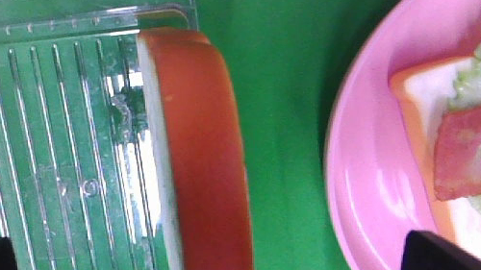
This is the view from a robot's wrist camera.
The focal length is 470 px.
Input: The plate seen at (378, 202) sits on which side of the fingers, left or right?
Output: right
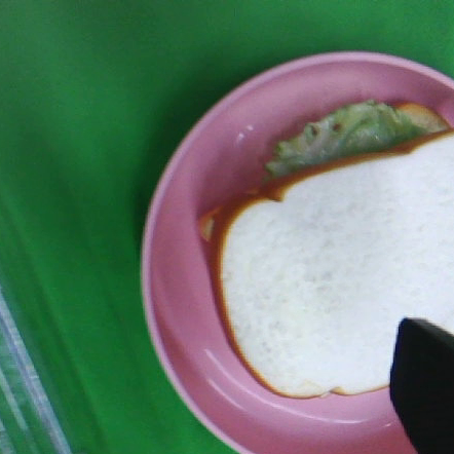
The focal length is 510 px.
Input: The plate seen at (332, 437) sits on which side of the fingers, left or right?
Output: right
